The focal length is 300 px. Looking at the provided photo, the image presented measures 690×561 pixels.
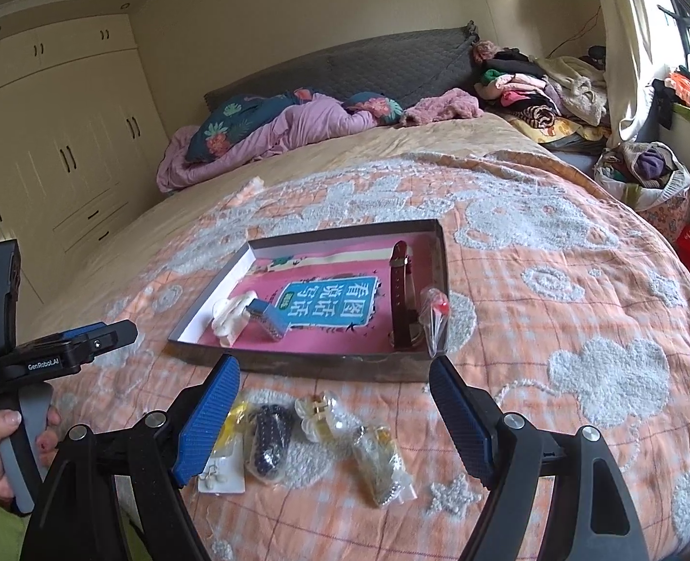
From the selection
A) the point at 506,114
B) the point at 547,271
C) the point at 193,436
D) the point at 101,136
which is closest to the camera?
the point at 193,436

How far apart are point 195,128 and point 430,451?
200.4 centimetres

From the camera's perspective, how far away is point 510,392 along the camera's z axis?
0.663ft

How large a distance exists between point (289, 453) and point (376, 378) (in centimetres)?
9.8

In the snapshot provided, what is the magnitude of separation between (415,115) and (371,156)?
56.2 centimetres

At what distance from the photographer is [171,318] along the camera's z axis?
1.348ft

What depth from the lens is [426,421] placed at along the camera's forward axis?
20.8cm

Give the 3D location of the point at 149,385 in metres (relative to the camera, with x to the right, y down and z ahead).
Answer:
(-0.243, 0.132, 0.298)

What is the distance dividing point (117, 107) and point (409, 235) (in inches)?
115.41

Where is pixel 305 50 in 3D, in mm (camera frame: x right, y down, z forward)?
(-285, -1777, 1779)

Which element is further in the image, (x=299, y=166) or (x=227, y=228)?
(x=299, y=166)

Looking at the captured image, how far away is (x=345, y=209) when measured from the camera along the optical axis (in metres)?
0.569

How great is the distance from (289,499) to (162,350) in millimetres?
273

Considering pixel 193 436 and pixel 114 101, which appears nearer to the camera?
pixel 193 436

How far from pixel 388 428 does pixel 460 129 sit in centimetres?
120.9

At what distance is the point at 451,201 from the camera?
0.508 m

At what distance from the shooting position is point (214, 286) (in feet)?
1.286

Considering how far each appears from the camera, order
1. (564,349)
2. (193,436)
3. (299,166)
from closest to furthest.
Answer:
1. (193,436)
2. (564,349)
3. (299,166)

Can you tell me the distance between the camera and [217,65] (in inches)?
75.10

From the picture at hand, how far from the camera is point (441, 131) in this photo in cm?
106.0

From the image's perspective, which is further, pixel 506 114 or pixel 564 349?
pixel 506 114

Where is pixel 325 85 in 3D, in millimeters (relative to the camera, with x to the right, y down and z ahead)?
(-123, -1375, 1772)

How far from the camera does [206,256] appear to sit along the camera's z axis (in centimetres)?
55.9
